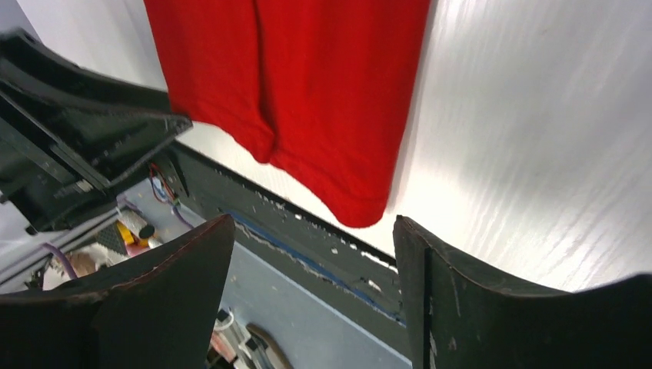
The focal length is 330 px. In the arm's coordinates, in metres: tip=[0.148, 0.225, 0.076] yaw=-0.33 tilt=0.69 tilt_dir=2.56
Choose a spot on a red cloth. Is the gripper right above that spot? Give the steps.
Red cloth: at (291, 71)
Going straight down, the gripper lands at: (372, 165)
Error right in the picture ≈ -0.061 m
Error up in the picture ≈ 0.036 m
Picture right, in the arm's axes = (cos(yaw), sin(yaw)) = (cos(-0.33), sin(-0.33)) = (0.946, -0.324)
Picture up, in the arm's axes = (-sin(yaw), cos(yaw)) = (0.324, 0.946)
Move = error right · picture right + error up · picture up = -0.061 · (0.946, -0.324) + 0.036 · (0.324, 0.946) = (-0.046, 0.054) m
Target = tip + move = (0.148, 0.225) + (-0.046, 0.054) = (0.102, 0.279) m
Distance to move = √((-0.046)² + 0.054²) = 0.071 m
Lined up (within 0.02 m)? 0.071 ≥ 0.02, so no
